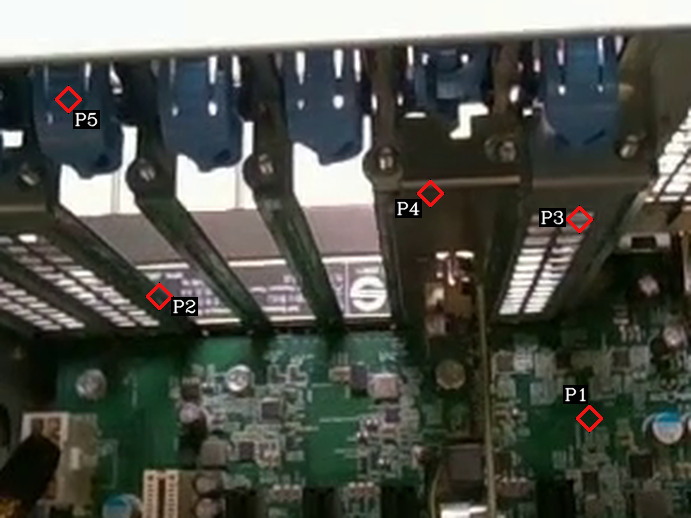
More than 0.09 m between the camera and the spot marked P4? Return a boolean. true
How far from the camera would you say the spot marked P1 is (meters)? 0.252 m
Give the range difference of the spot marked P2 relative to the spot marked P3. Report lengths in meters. 0.053 m
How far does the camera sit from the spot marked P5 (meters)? 0.151 m
